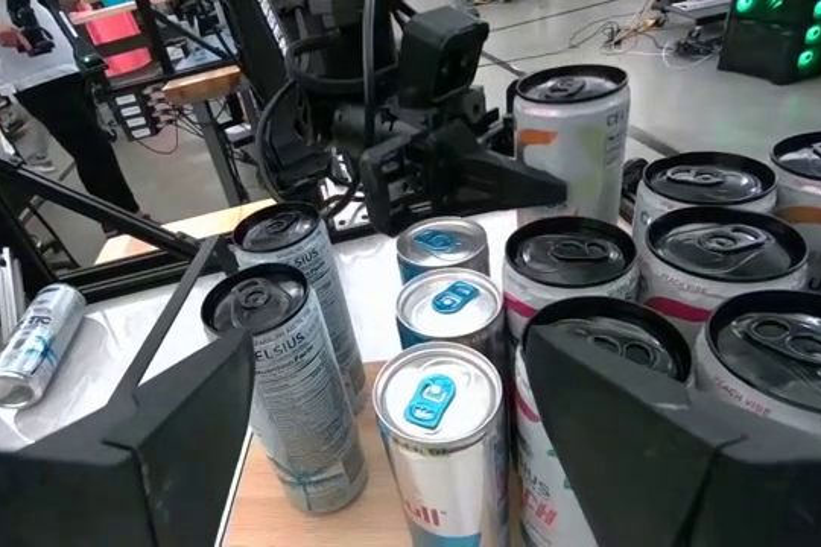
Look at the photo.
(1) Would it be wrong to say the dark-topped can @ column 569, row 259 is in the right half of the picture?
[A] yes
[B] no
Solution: [B]
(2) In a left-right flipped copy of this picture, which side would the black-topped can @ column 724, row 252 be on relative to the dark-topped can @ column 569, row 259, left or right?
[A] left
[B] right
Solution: [A]
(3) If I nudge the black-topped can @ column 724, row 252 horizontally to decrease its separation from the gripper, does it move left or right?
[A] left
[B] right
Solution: [A]
